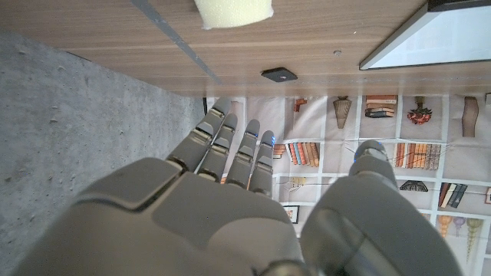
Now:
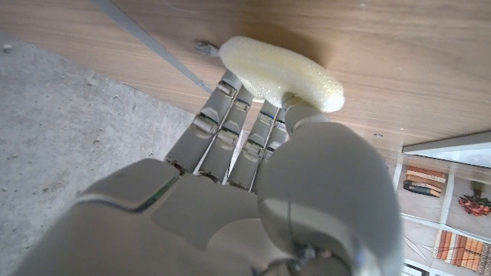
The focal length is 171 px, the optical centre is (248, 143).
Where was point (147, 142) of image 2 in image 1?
[114, 120]
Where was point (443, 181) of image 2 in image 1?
[395, 102]
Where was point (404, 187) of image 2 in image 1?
[366, 115]
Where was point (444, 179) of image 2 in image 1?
[395, 100]
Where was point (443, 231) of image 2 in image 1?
[398, 144]
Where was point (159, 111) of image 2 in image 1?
[118, 84]
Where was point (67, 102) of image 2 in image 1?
out of view
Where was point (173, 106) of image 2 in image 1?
[133, 79]
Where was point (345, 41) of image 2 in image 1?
out of view
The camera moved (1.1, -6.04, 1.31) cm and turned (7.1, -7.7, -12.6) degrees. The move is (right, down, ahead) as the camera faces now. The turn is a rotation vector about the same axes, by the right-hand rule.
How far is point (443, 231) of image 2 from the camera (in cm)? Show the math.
Same point in image 1: (398, 144)
Lens distortion: small, but non-square pixels can throw off triangulation
Depth by eye ≈ 65.0 cm
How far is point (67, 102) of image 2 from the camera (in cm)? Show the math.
Same point in image 1: out of view, so can't triangulate
Depth by eye ≈ 27.5 cm
